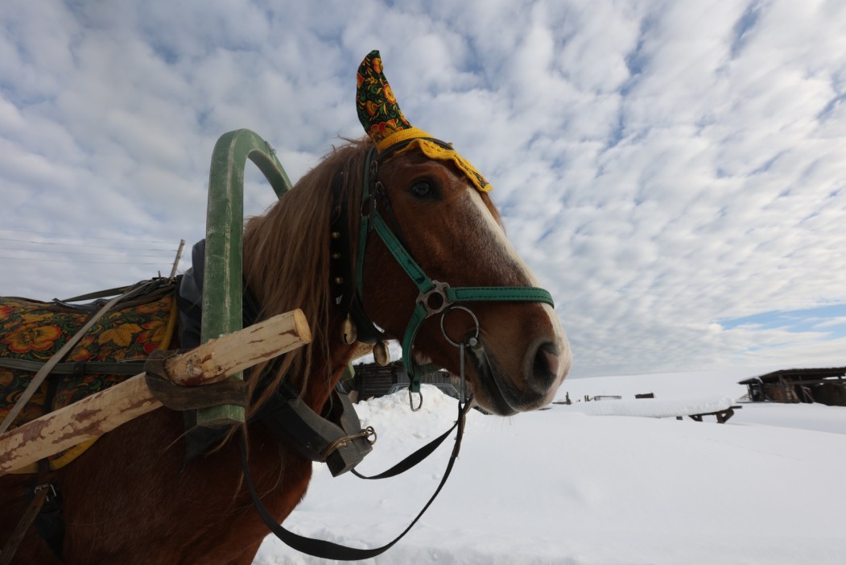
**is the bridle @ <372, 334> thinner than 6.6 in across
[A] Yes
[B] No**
B

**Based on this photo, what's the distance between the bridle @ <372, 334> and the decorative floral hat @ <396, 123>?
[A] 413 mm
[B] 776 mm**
A

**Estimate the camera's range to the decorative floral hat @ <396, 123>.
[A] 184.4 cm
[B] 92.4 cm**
B

